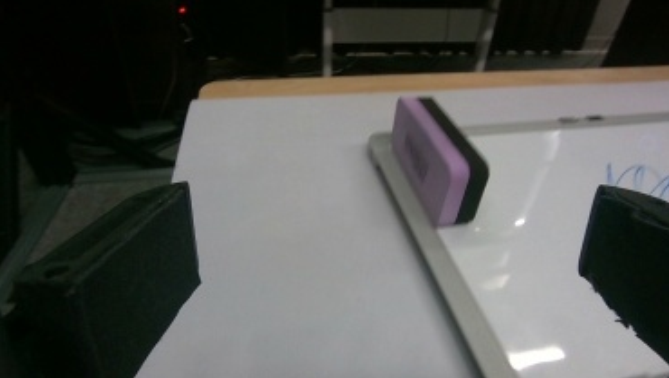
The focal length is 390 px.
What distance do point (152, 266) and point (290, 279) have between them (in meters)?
0.177

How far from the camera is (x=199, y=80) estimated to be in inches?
69.27

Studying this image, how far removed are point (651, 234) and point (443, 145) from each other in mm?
193

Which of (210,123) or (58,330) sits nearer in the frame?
(58,330)

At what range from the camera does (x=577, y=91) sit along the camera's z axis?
0.485 metres

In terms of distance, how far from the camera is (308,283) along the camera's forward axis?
0.243 metres

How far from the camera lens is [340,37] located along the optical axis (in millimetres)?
1774

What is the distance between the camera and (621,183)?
0.316 meters

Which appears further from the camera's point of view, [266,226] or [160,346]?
[266,226]

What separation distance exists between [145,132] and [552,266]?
1541 millimetres

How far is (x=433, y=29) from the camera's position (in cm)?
179.9

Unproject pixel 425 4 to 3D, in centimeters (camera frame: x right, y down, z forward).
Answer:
(42.3, -85.4, 178.1)

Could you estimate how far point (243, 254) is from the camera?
0.854 feet

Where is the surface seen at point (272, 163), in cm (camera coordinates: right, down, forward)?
(-5.4, -2.2, 34.2)

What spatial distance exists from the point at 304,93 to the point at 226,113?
0.399 ft

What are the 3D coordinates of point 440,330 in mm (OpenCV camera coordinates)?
(59, 79, 219)

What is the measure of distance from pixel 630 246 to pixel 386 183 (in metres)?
0.248

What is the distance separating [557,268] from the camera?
0.803 feet

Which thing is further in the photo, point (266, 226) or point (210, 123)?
point (210, 123)

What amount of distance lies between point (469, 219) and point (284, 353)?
148 millimetres

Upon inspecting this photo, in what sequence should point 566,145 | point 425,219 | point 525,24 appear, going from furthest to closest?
point 525,24 > point 566,145 > point 425,219

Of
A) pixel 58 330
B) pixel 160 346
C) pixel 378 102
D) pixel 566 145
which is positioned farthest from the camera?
pixel 378 102

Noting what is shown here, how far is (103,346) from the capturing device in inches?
2.43
